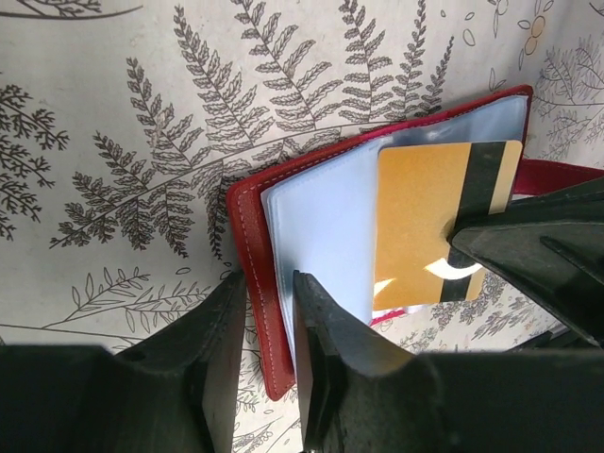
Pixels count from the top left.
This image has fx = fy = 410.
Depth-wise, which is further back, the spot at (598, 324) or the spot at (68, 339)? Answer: the spot at (598, 324)
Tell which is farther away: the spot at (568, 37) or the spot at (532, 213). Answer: the spot at (568, 37)
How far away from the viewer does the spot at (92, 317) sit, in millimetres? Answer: 122mm
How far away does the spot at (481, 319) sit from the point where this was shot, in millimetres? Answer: 295mm
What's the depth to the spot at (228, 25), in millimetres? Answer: 111mm
